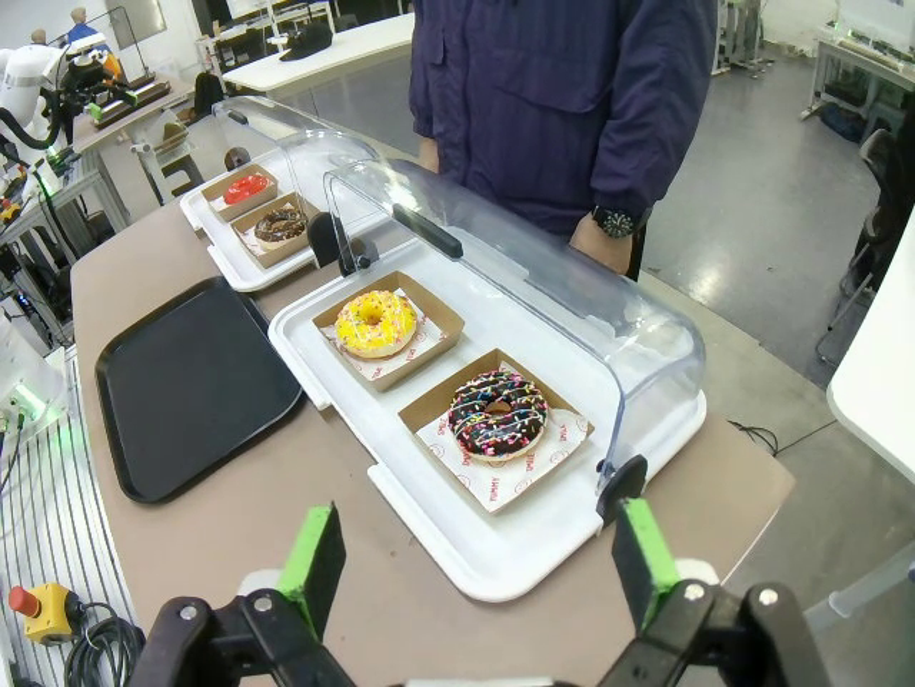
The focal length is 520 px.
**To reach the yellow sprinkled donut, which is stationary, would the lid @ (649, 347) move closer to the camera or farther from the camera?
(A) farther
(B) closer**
A

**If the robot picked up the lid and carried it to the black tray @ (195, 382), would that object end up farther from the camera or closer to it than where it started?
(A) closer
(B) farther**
B

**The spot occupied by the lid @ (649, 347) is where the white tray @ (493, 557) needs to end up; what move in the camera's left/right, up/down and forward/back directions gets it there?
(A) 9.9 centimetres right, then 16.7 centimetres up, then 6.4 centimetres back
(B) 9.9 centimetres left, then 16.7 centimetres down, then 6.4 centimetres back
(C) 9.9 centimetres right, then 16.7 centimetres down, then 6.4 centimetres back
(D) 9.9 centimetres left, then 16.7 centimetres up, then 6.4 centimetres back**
A

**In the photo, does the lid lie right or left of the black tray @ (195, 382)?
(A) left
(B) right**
B

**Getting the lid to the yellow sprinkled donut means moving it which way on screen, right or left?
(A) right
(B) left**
B

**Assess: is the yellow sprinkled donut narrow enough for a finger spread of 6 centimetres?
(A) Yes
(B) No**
B

